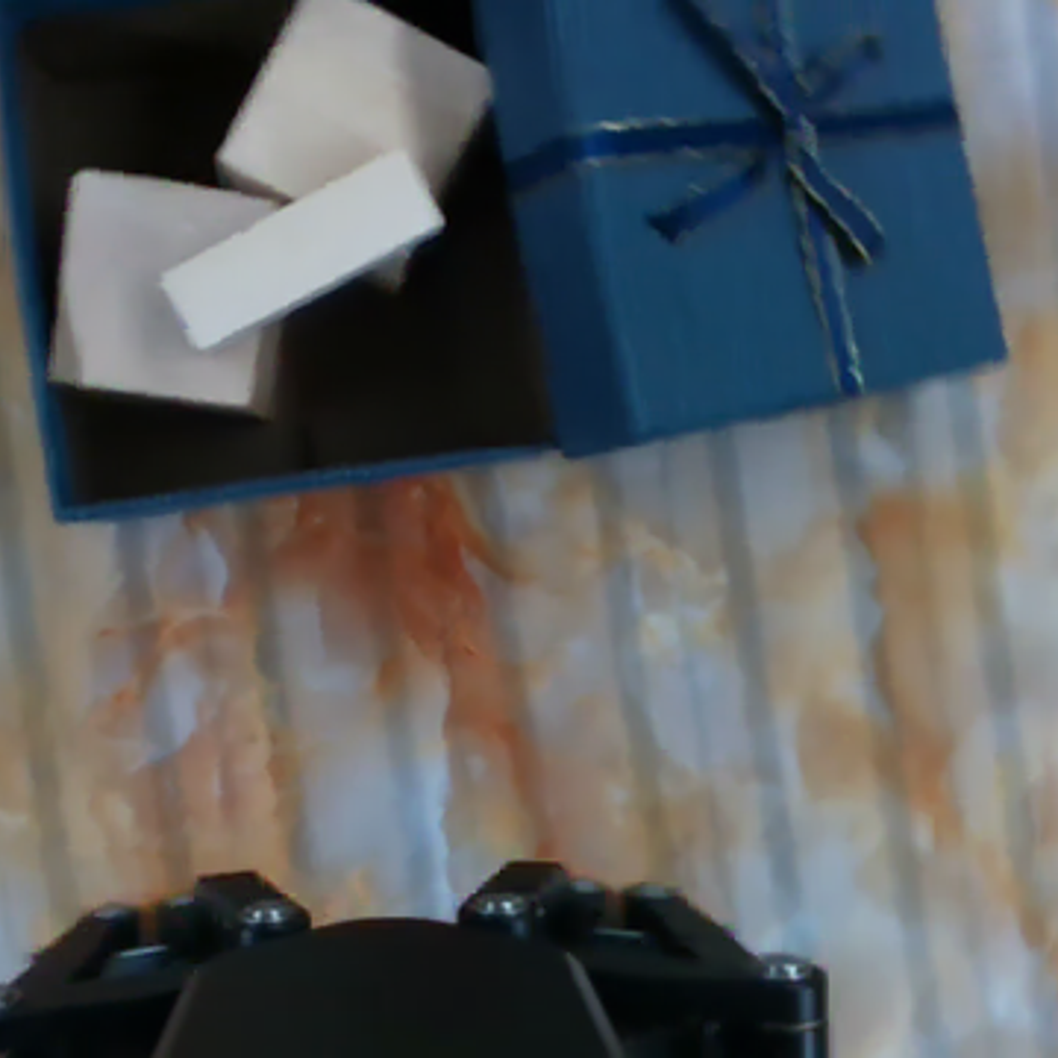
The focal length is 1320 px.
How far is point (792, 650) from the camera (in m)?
0.445
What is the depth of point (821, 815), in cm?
44.6
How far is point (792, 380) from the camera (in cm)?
37.0
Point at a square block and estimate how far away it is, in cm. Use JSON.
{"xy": [142, 218], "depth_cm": 37.9}
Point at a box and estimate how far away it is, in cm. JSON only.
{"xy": [730, 136], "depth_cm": 36.5}
